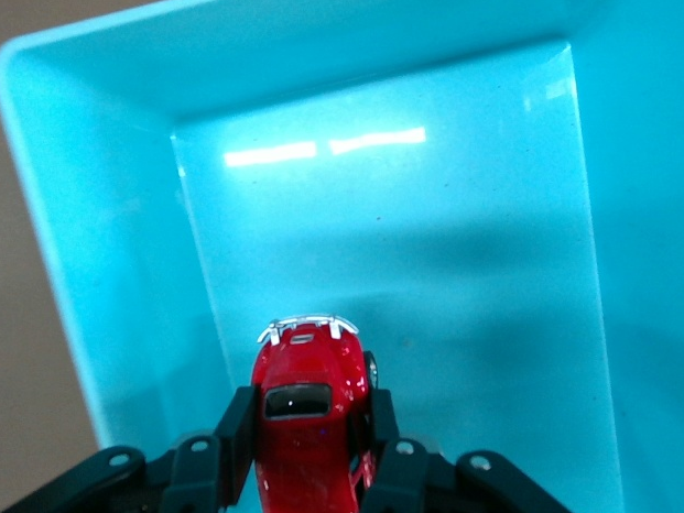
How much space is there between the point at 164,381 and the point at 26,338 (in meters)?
0.139

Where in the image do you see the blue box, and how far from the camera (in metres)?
[87, 258], 0.165 metres

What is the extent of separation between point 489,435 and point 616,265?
0.390 ft

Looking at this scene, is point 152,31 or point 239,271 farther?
point 239,271

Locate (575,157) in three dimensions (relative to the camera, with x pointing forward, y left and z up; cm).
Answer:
(22.3, -12.3, 5.2)

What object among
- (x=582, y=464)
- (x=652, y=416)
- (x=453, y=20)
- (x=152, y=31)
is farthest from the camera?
(x=582, y=464)

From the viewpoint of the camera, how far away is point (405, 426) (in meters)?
0.253

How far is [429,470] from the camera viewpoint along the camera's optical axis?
11.0 cm

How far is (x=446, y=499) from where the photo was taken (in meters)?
0.104

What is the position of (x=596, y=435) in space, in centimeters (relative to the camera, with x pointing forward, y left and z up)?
(24.3, -14.7, -10.4)

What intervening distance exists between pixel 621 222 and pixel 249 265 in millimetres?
194

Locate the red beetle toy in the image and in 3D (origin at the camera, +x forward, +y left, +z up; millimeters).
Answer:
[308, 417], at (136, 11, -52)

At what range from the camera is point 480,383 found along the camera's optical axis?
24.5cm

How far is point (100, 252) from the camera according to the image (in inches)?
6.78

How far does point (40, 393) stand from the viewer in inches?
10.77

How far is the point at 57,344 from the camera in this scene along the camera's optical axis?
0.877 feet

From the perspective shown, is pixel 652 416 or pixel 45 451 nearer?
pixel 652 416

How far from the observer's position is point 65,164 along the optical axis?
0.162 m

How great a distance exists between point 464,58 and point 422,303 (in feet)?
0.429
